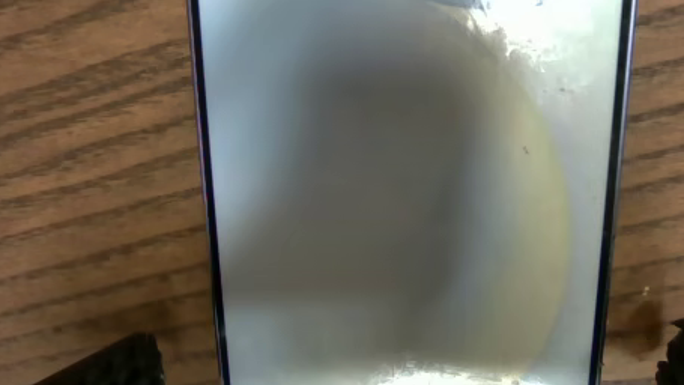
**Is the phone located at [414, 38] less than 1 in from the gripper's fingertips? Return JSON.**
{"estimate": false}

